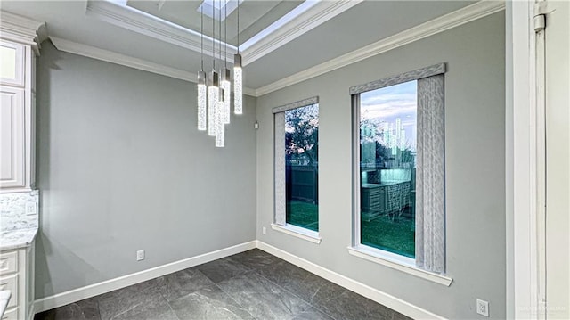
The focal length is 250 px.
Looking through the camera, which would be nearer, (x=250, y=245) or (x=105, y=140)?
(x=105, y=140)

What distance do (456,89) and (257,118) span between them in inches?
116

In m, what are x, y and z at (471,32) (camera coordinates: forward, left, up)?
(2.08, -1.55, 1.06)

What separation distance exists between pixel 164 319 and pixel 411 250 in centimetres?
252

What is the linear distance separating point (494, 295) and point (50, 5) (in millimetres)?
4253

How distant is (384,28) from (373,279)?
2560 mm

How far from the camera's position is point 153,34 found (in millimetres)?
2523

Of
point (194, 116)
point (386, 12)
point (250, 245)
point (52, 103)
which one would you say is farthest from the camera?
point (250, 245)

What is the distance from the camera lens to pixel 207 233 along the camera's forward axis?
3.72 meters

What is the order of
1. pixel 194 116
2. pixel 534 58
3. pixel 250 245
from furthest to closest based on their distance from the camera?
pixel 250 245
pixel 194 116
pixel 534 58

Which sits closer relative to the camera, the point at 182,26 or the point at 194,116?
the point at 182,26

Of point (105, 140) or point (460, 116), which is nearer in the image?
point (460, 116)

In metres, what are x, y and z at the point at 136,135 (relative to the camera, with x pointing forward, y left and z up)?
(3.10, 1.84, 0.30)

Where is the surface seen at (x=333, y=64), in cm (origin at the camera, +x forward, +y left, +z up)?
(309, -60, 118)

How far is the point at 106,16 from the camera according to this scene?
7.37 feet

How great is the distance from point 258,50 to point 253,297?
2.84 m

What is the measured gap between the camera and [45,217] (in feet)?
8.27

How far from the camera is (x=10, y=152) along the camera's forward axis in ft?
7.00

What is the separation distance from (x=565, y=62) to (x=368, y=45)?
7.40 ft

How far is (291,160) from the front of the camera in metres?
3.89

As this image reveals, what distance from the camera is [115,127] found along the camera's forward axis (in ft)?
9.66

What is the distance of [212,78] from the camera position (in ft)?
6.02

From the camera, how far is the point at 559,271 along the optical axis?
646 mm
